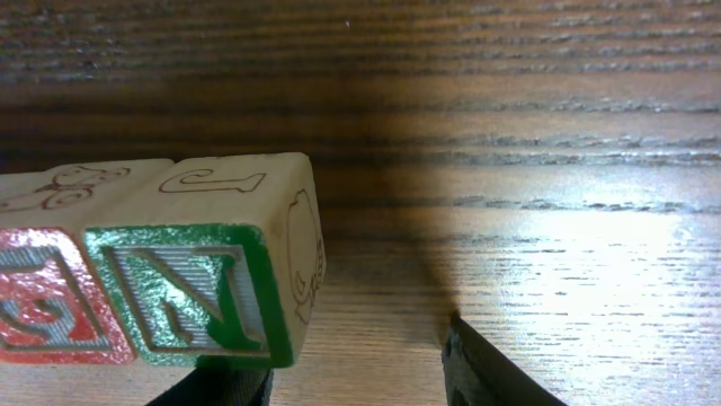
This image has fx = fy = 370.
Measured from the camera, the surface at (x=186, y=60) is 7.3 cm away.
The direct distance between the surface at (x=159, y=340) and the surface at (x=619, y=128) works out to 9.5 cm.
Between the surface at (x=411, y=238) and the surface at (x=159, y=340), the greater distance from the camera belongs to the surface at (x=411, y=238).
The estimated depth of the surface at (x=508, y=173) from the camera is 7.7 cm.
